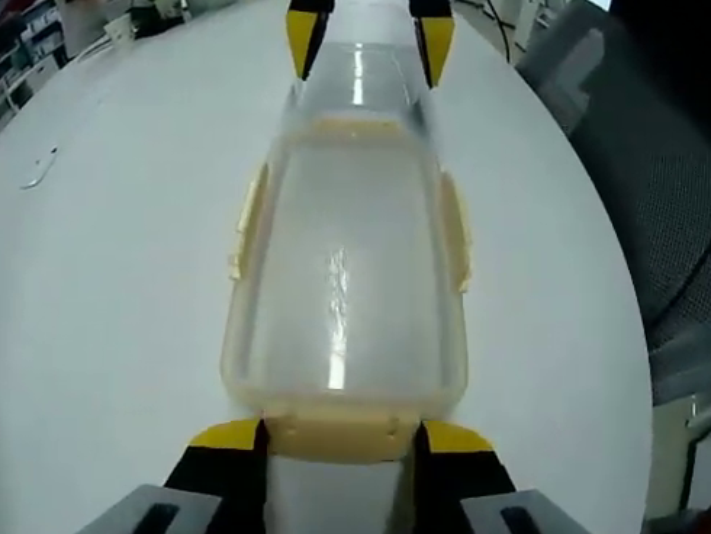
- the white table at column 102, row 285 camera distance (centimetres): 14
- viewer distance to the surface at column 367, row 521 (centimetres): 10
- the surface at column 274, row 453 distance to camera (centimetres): 11
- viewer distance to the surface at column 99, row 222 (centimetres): 17
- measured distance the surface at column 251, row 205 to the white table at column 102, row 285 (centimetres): 11
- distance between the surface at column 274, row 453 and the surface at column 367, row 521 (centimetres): 5
